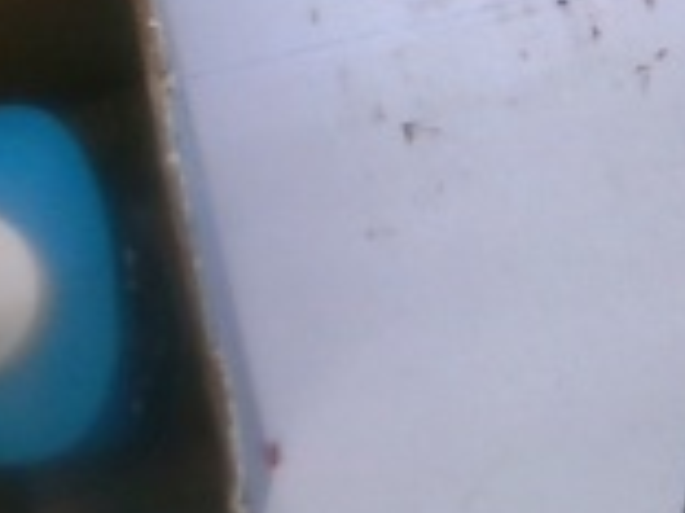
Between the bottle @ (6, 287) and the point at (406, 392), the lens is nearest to the bottle @ (6, 287).
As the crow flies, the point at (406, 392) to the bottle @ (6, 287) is 22.3 cm.
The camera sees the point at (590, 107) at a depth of 38.9 cm.
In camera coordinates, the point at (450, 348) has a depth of 37.6 cm.
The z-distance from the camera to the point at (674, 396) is 38.1 cm.
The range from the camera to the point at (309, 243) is 37.5 cm.
